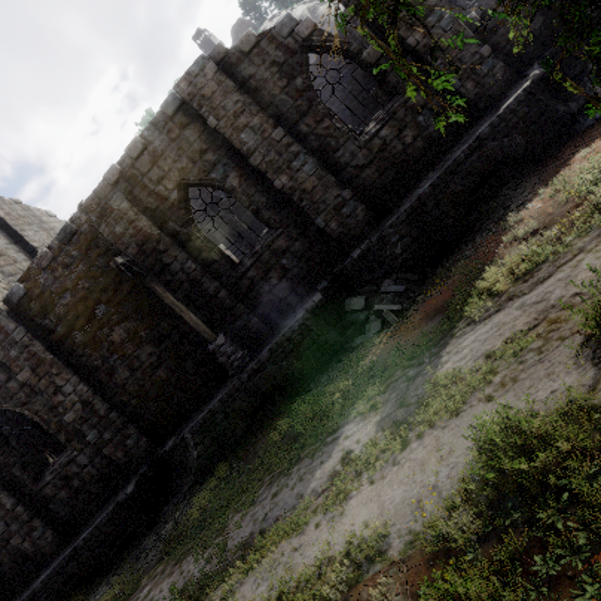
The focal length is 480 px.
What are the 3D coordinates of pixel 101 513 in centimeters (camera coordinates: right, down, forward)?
(-631, 670, 1483)

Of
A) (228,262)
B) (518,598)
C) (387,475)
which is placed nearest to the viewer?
(518,598)

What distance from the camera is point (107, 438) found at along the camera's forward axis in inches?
591

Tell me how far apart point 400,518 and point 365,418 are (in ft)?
8.85

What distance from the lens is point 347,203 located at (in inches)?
553

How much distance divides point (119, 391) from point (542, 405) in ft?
41.2

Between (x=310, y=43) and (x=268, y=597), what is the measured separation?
1332cm

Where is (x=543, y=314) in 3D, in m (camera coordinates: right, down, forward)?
(3.58, 0.17, 7.70)

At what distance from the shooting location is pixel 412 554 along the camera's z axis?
619 cm

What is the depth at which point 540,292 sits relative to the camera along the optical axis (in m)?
8.18

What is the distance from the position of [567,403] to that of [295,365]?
25.7 feet

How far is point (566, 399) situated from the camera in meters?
6.13

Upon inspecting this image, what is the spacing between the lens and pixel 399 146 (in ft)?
46.4

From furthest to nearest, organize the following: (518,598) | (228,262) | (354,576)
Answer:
1. (228,262)
2. (354,576)
3. (518,598)

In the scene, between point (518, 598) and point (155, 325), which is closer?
point (518, 598)

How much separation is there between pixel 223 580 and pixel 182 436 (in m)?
5.75

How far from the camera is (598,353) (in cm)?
624

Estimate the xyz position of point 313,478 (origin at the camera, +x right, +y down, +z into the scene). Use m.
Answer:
(0.17, 3.24, 9.13)

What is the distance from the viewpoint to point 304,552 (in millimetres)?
7595

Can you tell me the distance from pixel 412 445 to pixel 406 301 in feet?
17.0

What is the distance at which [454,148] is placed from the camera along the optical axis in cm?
1380

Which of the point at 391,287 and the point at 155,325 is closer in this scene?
the point at 391,287
